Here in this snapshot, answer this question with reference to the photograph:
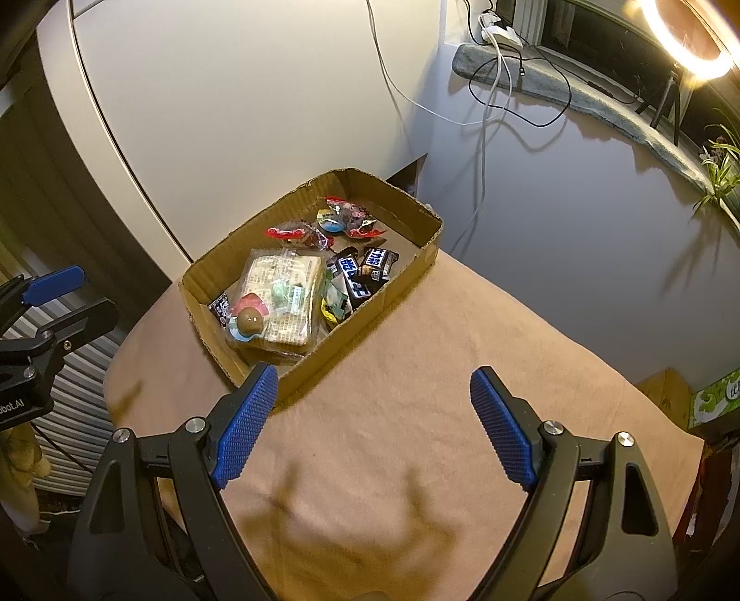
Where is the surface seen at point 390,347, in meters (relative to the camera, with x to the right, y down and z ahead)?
(0.019, 0.055, 0.280)

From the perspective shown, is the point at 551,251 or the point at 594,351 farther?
the point at 594,351

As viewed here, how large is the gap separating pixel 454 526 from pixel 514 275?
714mm

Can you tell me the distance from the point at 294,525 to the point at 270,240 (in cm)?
31.3

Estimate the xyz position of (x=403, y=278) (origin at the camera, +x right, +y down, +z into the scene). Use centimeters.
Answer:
(3.0, -1.4, 27.3)

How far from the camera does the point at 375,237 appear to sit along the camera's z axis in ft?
1.138

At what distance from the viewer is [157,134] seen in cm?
20.6

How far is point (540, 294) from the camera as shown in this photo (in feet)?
2.368

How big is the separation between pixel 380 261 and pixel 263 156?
9.21 inches

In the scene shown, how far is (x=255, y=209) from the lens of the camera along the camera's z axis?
1.284 feet

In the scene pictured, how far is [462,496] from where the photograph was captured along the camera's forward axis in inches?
7.86

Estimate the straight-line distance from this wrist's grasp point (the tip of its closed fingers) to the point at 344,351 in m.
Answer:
0.153

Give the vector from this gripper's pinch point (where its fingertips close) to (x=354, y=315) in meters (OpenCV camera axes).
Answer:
(-0.015, -0.017, 0.105)

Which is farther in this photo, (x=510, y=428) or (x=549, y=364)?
(x=549, y=364)

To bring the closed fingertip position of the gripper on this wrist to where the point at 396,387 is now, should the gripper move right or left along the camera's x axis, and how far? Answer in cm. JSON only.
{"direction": "right", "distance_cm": 2.3}

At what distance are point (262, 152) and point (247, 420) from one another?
1.203 ft

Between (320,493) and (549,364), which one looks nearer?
(320,493)

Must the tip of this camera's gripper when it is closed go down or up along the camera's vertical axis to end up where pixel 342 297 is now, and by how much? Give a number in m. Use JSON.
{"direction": "up", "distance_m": 0.032}

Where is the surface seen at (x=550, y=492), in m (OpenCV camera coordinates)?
(0.043, 0.048, 0.045)

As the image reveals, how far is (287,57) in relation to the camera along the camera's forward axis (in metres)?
0.262

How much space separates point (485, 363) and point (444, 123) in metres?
0.583

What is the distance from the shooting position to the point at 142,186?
227mm

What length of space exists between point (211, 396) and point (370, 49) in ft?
1.760

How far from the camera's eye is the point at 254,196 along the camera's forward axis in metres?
0.377

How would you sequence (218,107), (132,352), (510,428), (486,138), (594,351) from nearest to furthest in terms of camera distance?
(510,428), (218,107), (132,352), (486,138), (594,351)

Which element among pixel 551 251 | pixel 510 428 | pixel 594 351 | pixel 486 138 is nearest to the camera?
pixel 510 428

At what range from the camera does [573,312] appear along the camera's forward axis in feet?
2.174
